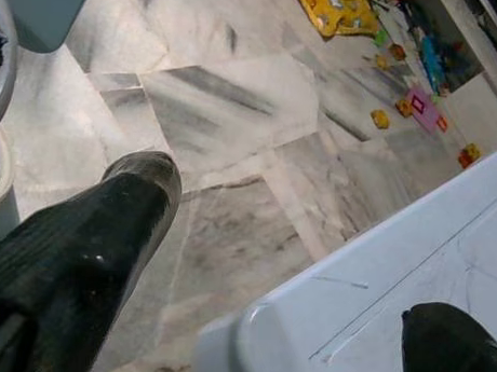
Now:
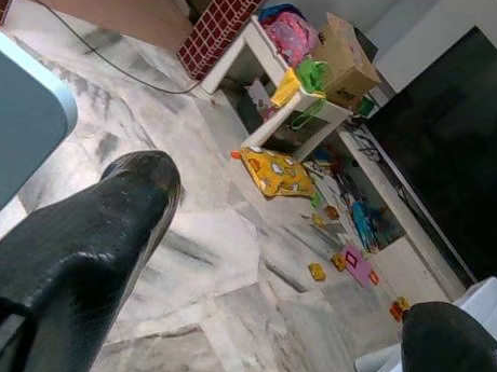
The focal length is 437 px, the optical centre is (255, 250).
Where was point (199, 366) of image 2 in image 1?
[263, 214]
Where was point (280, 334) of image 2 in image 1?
[341, 184]
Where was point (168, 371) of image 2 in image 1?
[234, 219]
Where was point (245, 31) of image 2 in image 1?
out of view
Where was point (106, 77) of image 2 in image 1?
out of view
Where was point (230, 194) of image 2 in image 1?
[285, 37]
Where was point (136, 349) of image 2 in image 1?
[203, 199]
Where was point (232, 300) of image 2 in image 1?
[292, 150]
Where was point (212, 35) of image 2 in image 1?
out of view
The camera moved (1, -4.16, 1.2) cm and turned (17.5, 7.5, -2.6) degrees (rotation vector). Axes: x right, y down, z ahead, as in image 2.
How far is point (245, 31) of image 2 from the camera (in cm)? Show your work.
Match in image 1: out of view, so can't triangulate
Estimated depth ~ 168.7 cm
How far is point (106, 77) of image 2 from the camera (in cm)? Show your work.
Match in image 1: out of view, so can't triangulate
Estimated depth ~ 142.2 cm
